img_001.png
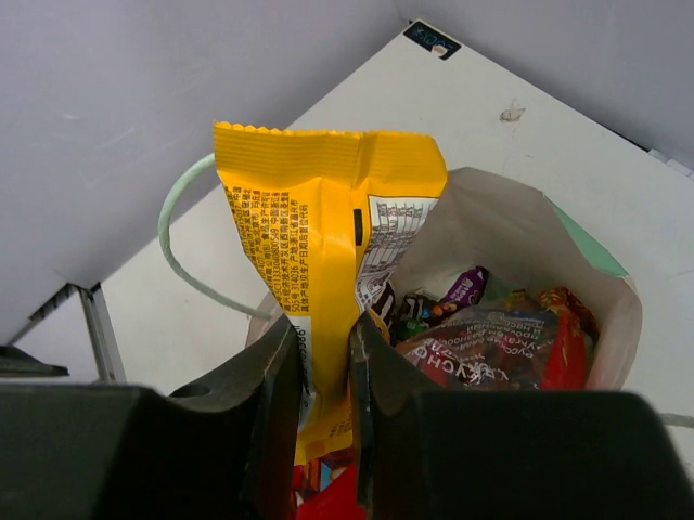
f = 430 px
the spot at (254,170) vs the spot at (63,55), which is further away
the spot at (63,55)

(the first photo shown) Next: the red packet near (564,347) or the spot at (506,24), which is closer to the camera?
the red packet near (564,347)

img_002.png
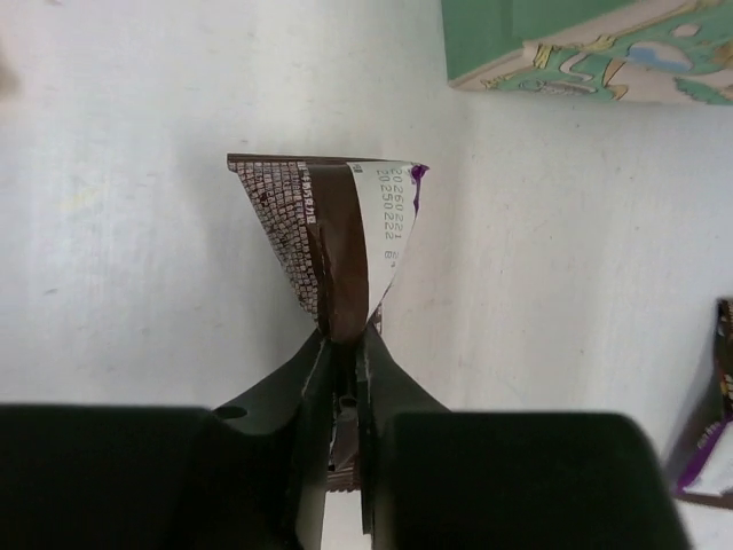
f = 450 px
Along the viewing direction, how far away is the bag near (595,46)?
0.127 meters

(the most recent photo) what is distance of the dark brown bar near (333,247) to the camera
0.121 meters

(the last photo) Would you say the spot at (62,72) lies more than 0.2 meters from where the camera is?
nope

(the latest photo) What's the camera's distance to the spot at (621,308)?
0.227 meters

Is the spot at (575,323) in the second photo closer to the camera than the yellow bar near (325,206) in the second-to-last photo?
nope

